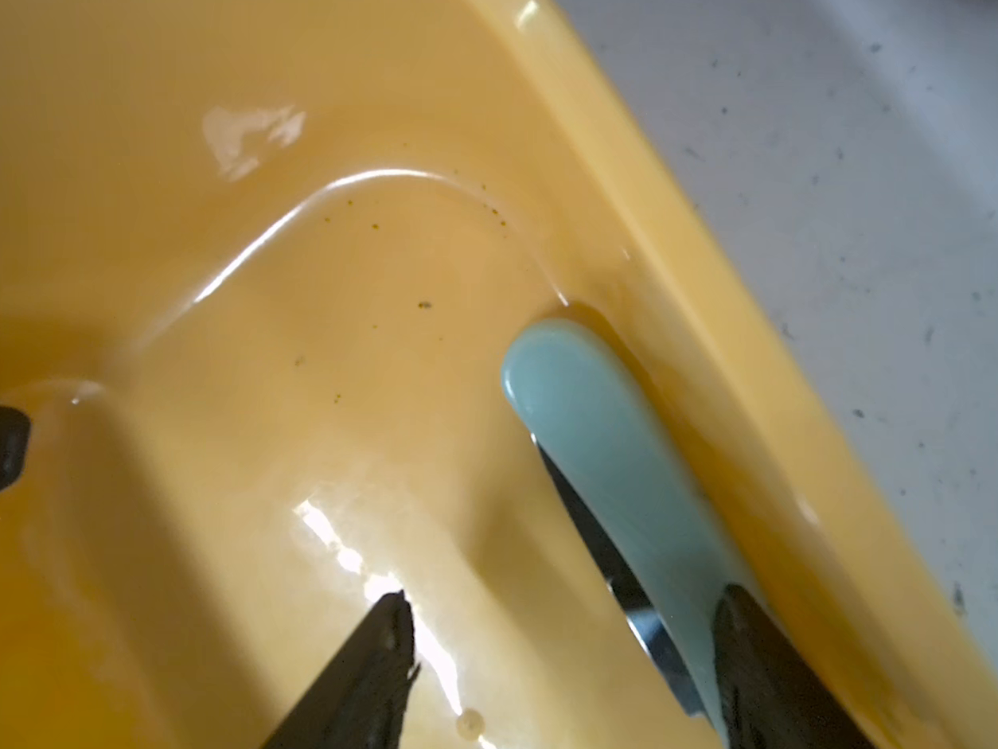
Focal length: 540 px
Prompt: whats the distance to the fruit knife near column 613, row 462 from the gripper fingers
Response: The fruit knife near column 613, row 462 is 1.1 in away.

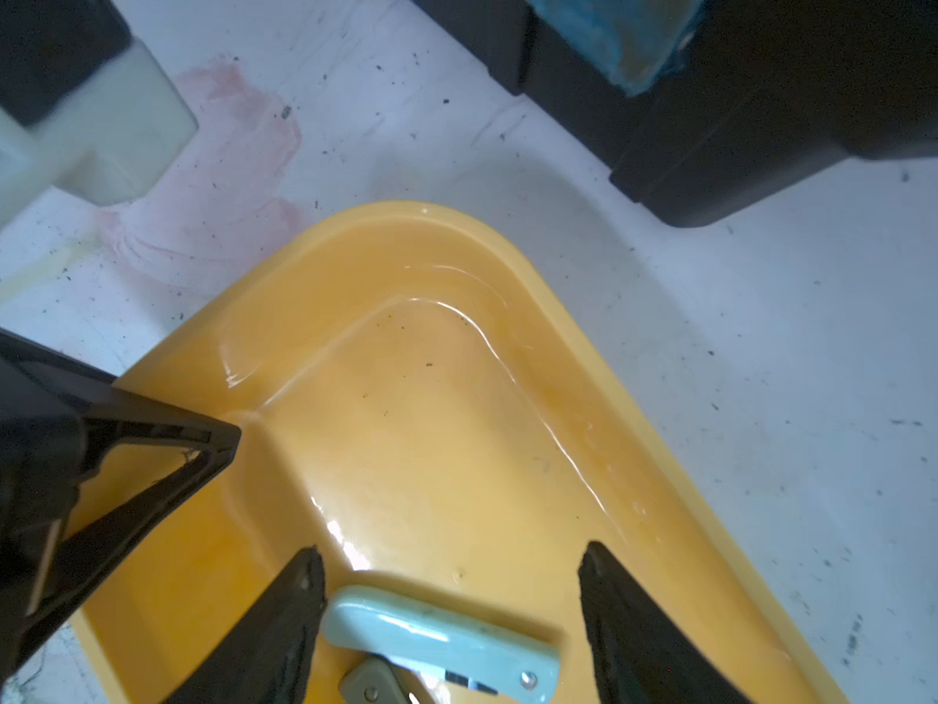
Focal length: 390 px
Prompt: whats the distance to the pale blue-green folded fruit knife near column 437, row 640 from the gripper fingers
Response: The pale blue-green folded fruit knife near column 437, row 640 is 3.4 in away.

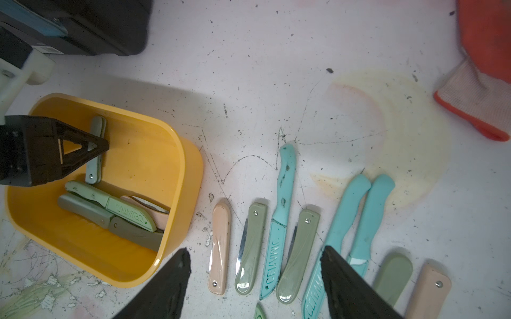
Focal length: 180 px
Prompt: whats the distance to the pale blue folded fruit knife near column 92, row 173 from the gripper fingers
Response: The pale blue folded fruit knife near column 92, row 173 is 11.5 in away.

